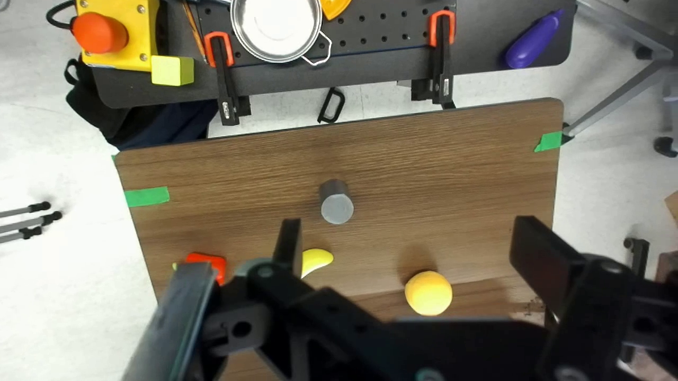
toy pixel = (428, 294)
